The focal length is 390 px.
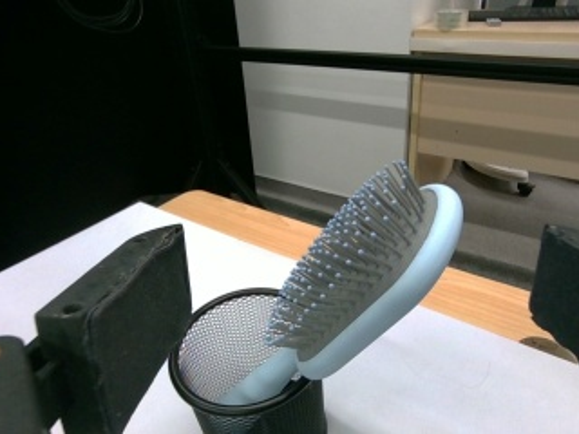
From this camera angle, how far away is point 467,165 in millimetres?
1914

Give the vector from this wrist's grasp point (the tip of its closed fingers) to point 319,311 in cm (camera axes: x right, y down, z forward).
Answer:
(-0.6, 3.4, 5.5)

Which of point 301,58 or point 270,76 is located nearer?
point 301,58

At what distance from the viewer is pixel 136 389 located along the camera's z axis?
0.076 m

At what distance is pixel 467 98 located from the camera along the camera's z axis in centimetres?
119.3

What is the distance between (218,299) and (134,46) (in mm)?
1359

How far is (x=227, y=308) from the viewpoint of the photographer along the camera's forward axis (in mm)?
263

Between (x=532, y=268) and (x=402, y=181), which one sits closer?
(x=402, y=181)

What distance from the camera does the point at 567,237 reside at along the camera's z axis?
3.16 inches

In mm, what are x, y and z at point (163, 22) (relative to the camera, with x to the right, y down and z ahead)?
(-421, -659, 1368)

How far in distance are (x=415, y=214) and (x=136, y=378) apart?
0.113 m

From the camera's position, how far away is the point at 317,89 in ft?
4.881

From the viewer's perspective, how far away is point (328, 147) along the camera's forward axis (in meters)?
1.574

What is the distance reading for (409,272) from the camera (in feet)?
0.466

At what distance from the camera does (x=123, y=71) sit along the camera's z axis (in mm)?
1371

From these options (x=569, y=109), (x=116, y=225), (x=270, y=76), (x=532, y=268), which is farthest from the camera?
(x=270, y=76)

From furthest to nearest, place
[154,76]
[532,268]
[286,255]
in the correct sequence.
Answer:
[154,76] > [532,268] > [286,255]

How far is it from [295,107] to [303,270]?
4.833 feet

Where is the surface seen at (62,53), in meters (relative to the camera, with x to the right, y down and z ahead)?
(-0.677, -0.492, 1.239)

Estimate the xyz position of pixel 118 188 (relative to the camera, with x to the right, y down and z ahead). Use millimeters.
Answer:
(-611, -101, 1477)

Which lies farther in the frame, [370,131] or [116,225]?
[370,131]

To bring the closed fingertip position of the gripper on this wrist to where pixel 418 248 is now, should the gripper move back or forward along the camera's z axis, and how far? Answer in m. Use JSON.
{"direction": "forward", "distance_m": 0.031}

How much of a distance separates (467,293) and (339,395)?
0.190 meters

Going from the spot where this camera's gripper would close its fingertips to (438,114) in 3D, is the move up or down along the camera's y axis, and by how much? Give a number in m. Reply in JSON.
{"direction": "up", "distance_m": 0.350}

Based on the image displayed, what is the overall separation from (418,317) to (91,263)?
1.240 ft

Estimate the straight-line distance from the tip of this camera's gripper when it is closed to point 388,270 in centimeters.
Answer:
4.4

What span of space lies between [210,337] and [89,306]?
0.665 feet
